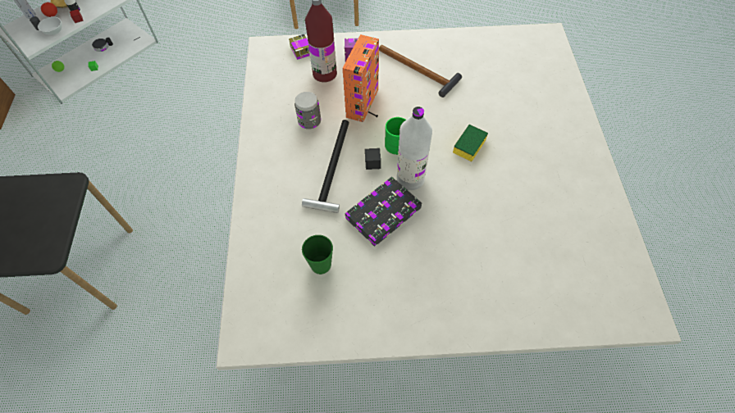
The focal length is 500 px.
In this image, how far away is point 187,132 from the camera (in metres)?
2.692

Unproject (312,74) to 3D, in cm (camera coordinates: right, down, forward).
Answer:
(-19.4, -46.8, 176.3)

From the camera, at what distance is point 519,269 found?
54.50 inches

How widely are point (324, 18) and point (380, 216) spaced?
0.649 m

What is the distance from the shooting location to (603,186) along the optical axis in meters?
1.521

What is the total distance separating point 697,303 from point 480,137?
139.7 centimetres

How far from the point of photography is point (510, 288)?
1355 mm

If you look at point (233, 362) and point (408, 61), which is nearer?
point (233, 362)

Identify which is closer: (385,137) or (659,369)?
(385,137)

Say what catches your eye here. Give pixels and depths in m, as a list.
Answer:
- cube [372, 158]: 1.525 m
- box [361, 77]: 1.484 m
- hammer [424, 70]: 1.747 m
- cup [318, 252]: 1.393 m

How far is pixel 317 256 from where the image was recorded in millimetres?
1403

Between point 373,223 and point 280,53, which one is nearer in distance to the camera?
point 373,223

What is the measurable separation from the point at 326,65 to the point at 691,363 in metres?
1.889

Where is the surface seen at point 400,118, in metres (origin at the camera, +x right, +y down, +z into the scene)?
(0.104, -0.275, 1.549)

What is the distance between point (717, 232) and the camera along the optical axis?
92.44 inches

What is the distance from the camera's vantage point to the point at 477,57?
181.0 cm

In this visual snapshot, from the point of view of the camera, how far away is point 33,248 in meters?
1.829

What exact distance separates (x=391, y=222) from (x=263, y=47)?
2.933 feet
